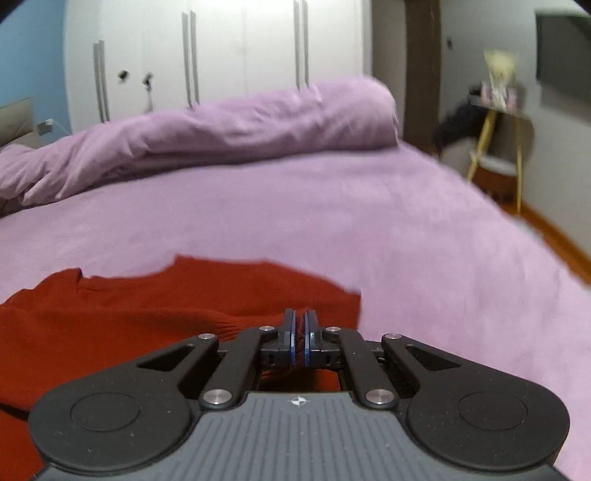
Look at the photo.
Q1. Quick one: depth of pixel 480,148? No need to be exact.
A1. approx. 1.4 metres

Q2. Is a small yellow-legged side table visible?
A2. yes

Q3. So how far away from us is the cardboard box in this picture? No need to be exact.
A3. cardboard box not found

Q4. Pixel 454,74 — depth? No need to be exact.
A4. approx. 2.0 metres

